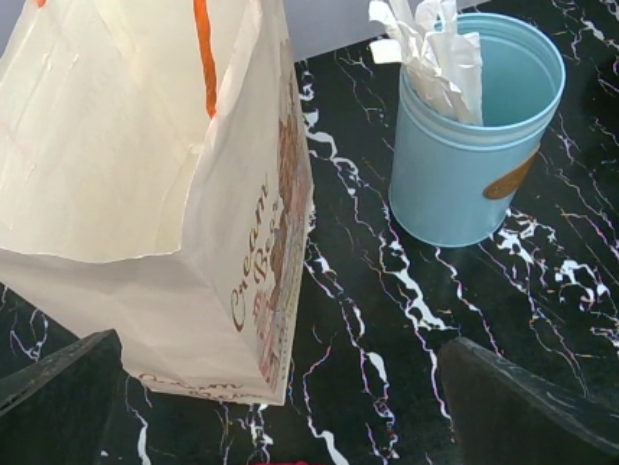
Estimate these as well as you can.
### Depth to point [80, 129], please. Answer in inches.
About 13.1 inches from the camera.

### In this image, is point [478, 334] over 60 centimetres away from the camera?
nope

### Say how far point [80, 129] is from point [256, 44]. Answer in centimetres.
Close to 13.2 centimetres.

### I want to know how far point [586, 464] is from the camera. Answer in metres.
It's about 0.079 metres away.

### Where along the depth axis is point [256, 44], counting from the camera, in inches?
Its depth is about 10.4 inches.

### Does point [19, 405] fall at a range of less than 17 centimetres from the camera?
yep

